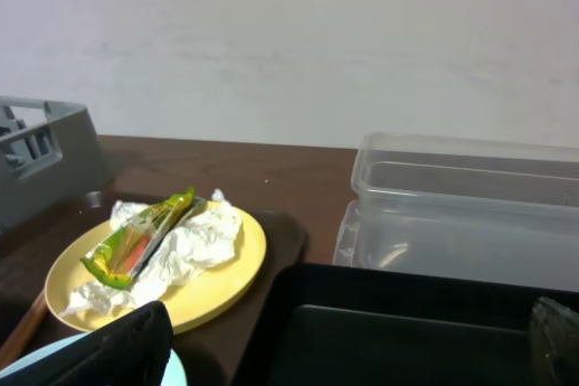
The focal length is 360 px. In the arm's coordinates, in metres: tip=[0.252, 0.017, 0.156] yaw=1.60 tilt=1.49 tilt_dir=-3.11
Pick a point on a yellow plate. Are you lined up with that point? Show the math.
Yellow plate: at (195, 301)
Where the gripper would land if lowered vertically: below the image
Gap right in the image ≈ -0.126 m
Gap up in the image ≈ 0.161 m
Image right, in the arm's axes = (cos(yaw), sin(yaw)) = (cos(1.60), sin(1.60)) = (-0.029, 1.000)
Image up, in the arm's axes = (-sin(yaw), cos(yaw)) = (-1.000, -0.029)
Move = gap right × image right + gap up × image up = -0.126 × (-0.029, 1.000) + 0.161 × (-1.000, -0.029) = (-0.157, -0.131) m
New position = tip + move = (0.252, 0.017) + (-0.157, -0.131) = (0.095, -0.114) m
Distance to move = √((-0.157)² + (-0.131)²) = 0.204 m
Lined up (within 0.02 m)? 0.204 ≥ 0.02, so no
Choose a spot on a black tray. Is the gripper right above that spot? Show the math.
Black tray: at (369, 335)
Where the gripper would land if lowered vertically: below the image
Gap right in the image ≈ 0.022 m
Gap up in the image ≈ 0.135 m
Image right, in the arm's axes = (cos(yaw), sin(yaw)) = (cos(1.60), sin(1.60)) = (-0.029, 1.000)
Image up, in the arm's axes = (-sin(yaw), cos(yaw)) = (-1.000, -0.029)
Move = gap right × image right + gap up × image up = 0.022 × (-0.029, 1.000) + 0.135 × (-1.000, -0.029) = (-0.136, 0.018) m
New position = tip + move = (0.252, 0.017) + (-0.136, 0.018) = (0.116, 0.035) m
Distance to move = √((-0.136)² + 0.018²) = 0.137 m
Lined up (within 0.02 m)? 0.137 ≥ 0.02, so no
